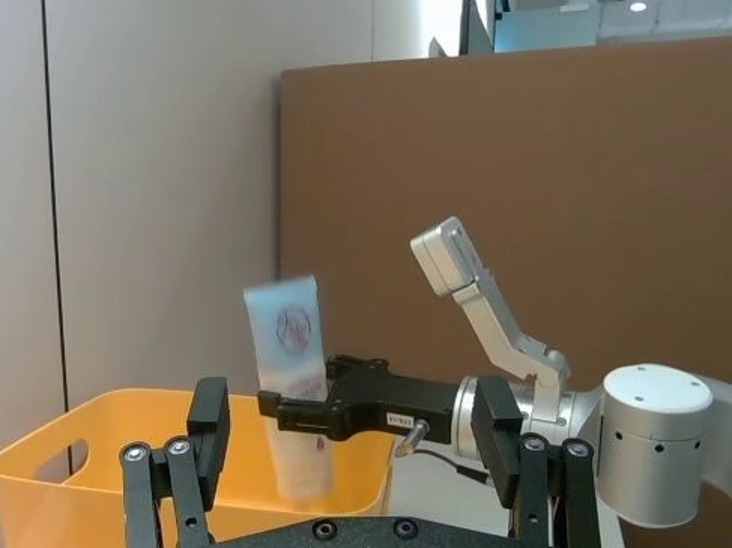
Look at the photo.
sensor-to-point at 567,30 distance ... 3.325 meters.
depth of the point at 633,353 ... 0.761 meters.
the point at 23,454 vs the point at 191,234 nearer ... The point at 23,454.
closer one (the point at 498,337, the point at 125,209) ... The point at 498,337.
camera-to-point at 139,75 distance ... 0.608 meters.
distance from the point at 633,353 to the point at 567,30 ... 3.039 meters.
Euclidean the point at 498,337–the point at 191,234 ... 0.464 meters.
